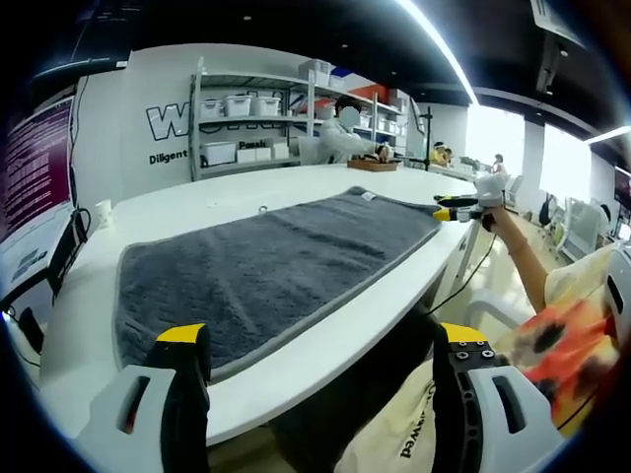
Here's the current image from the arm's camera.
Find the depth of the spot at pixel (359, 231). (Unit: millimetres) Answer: Roughly 418 millimetres from the viewpoint.
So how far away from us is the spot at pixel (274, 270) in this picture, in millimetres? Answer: Depth: 284 millimetres.
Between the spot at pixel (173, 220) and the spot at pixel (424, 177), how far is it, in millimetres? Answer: Best guess: 1473 millimetres.
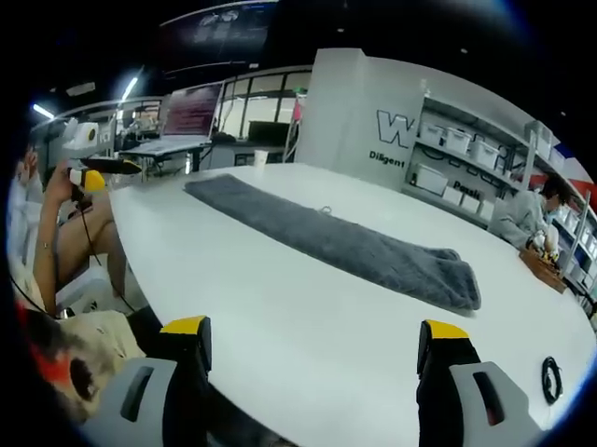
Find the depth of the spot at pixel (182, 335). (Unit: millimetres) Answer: Roughly 69 millimetres from the viewpoint.
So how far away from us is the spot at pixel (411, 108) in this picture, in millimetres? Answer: Depth: 2018 millimetres.
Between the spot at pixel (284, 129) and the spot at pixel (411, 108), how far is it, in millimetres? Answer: Best guess: 2066 millimetres.
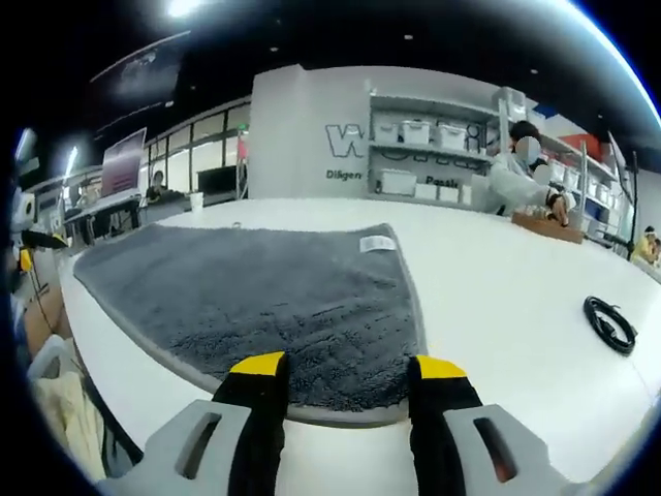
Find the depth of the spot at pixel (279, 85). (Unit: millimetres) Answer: Roughly 2218 millimetres from the viewpoint.
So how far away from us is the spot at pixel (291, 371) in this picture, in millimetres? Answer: Depth: 107 millimetres.
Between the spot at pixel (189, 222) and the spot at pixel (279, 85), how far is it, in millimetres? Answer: Best guess: 2803 millimetres.
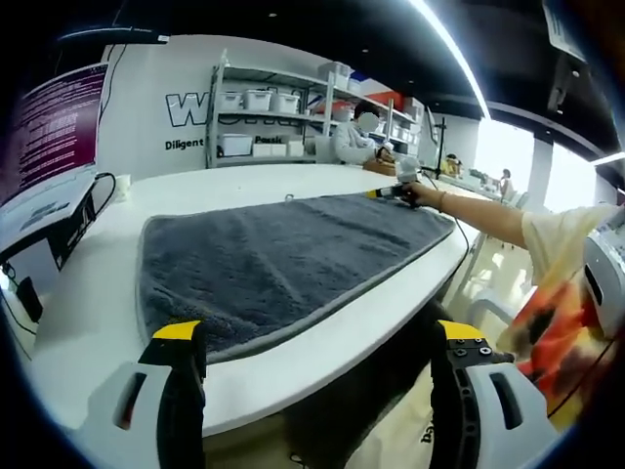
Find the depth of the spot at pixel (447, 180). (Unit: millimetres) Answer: Roughly 2654 millimetres from the viewpoint.
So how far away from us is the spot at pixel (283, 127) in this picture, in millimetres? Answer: Depth: 2798 millimetres.
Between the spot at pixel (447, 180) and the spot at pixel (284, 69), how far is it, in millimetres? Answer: Best guess: 2983 millimetres.
